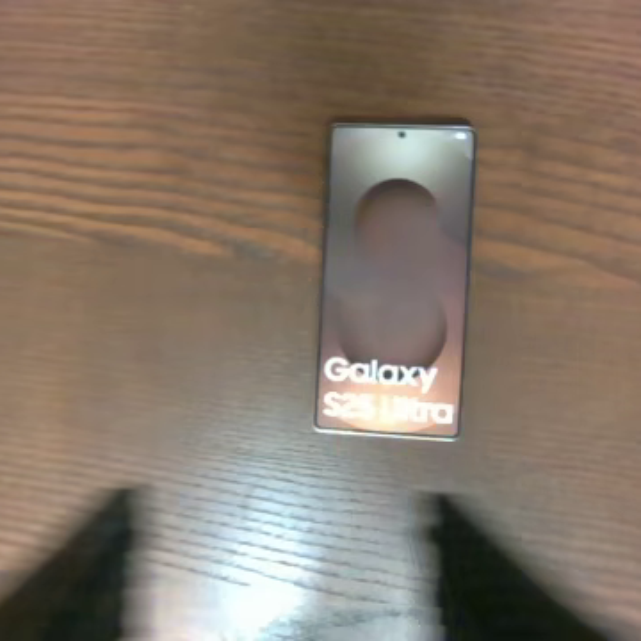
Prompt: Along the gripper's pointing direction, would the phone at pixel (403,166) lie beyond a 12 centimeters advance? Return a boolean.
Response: true

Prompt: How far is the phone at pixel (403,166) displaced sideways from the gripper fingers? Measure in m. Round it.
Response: right 0.06 meters

